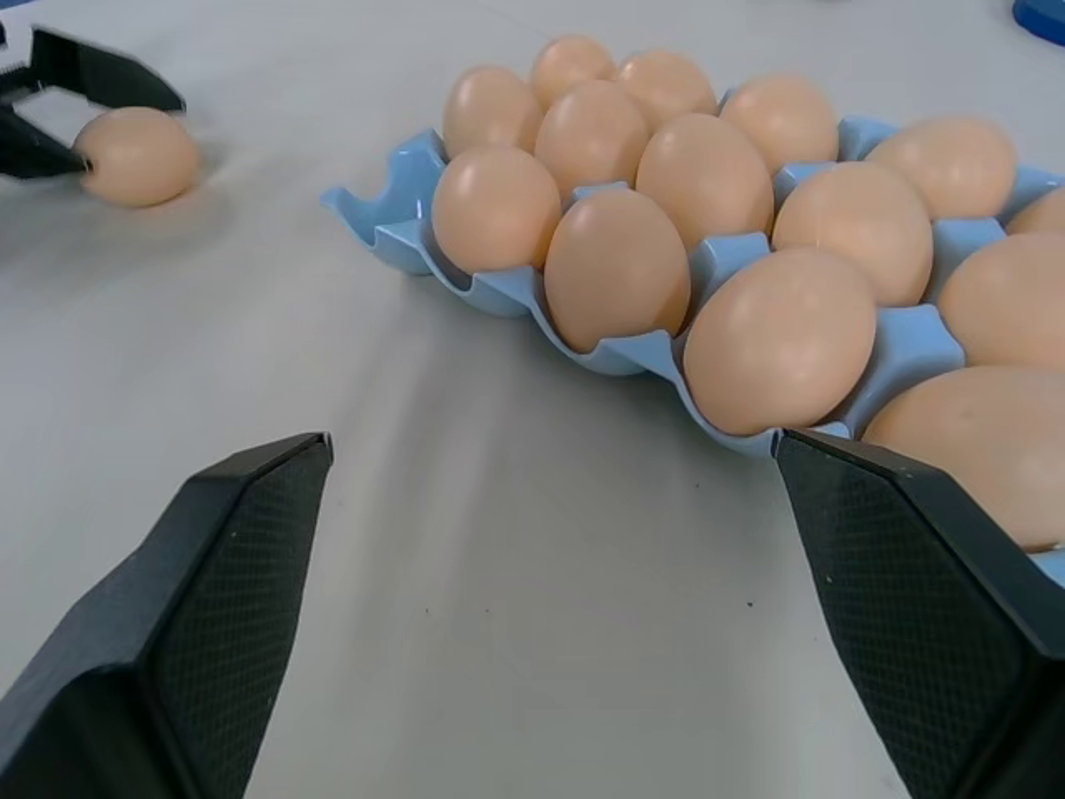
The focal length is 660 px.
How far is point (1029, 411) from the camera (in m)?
0.13
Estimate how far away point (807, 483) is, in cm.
9.5
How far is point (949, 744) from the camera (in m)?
0.06
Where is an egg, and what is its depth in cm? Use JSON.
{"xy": [616, 273], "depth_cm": 17.0}
